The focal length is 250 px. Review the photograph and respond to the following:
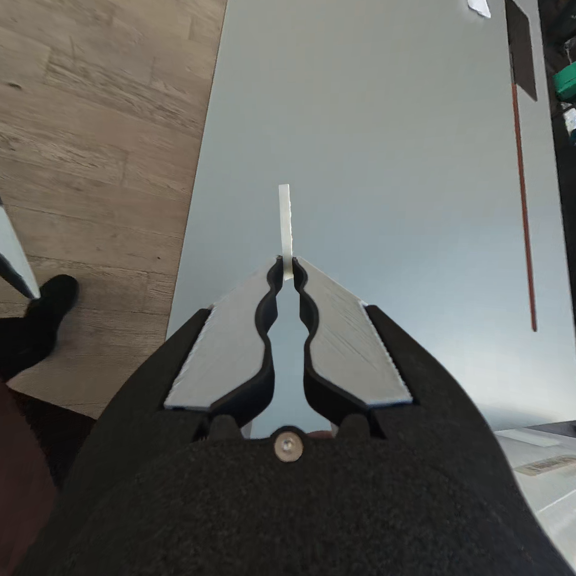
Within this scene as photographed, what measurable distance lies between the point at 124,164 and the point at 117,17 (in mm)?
680

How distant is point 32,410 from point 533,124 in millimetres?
1077

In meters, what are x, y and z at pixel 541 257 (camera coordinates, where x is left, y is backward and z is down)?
(-0.496, -0.486, -0.060)

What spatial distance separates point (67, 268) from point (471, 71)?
1.261m

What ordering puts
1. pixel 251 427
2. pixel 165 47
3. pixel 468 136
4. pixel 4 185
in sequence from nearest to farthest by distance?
1. pixel 251 427
2. pixel 468 136
3. pixel 4 185
4. pixel 165 47

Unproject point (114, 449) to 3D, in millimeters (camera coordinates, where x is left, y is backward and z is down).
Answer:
(37, -56, 35)

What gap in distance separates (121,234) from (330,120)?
99.5 cm

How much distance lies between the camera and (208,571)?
0.125 ft

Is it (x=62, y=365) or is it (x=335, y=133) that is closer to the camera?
(x=335, y=133)

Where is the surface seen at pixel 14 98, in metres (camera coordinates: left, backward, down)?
(0.975, -0.906, -0.677)

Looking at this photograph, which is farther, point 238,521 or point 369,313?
point 369,313

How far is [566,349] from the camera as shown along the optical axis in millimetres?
487

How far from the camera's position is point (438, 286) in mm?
346

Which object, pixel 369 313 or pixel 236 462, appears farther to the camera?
pixel 369 313

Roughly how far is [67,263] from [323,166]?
1.043m

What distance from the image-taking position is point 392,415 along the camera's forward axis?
6.2cm

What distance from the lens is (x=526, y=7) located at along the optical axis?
0.616 m

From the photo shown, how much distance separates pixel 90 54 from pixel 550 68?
5365 millimetres

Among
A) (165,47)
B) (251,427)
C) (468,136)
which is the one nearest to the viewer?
(251,427)

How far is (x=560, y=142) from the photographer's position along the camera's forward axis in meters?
1.364

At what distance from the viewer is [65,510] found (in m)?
0.047

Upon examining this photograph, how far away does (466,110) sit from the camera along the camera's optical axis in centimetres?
43.3

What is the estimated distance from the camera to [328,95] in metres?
0.298
